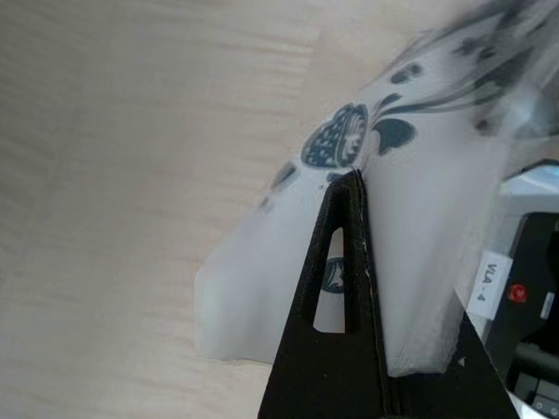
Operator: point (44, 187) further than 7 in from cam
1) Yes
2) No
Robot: 1
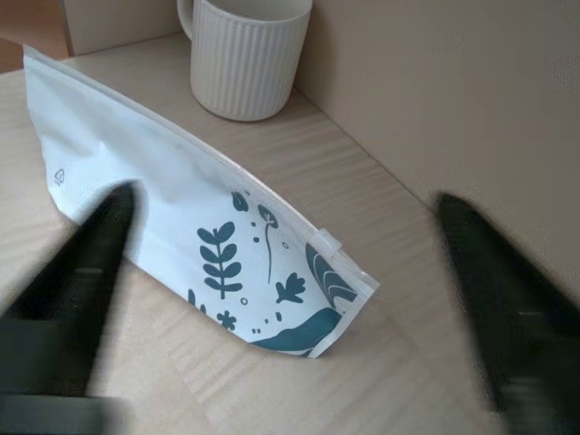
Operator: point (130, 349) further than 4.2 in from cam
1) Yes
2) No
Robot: 1
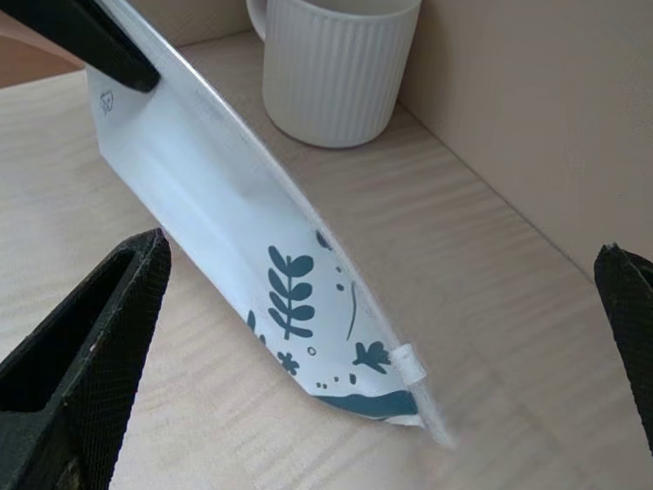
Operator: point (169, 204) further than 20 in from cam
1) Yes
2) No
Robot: 2
